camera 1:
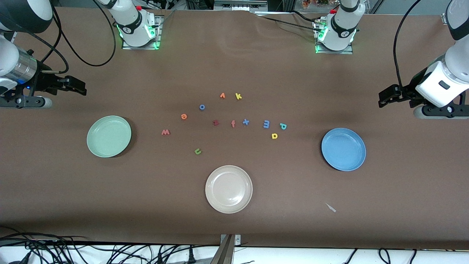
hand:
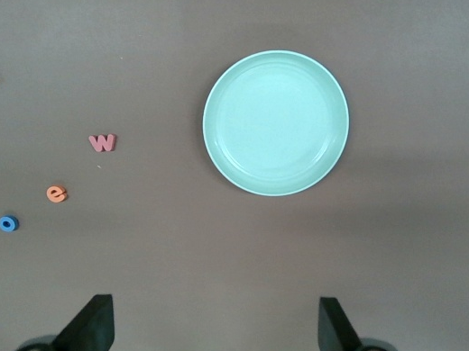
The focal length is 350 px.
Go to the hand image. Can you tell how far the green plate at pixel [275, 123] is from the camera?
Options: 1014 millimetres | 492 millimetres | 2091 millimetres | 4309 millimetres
492 millimetres
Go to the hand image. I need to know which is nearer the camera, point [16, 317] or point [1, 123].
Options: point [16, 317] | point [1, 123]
point [1, 123]
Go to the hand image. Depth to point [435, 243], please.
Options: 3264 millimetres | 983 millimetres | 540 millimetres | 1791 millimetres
540 millimetres
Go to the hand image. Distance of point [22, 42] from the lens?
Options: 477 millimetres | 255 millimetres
477 millimetres
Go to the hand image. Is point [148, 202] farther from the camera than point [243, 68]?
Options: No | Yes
Yes
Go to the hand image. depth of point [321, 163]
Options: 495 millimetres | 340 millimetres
495 millimetres
